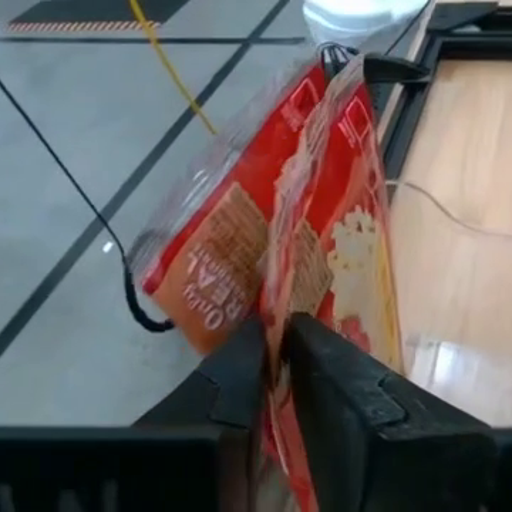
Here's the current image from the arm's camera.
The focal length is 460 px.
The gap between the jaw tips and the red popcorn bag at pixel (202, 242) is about 3cm.
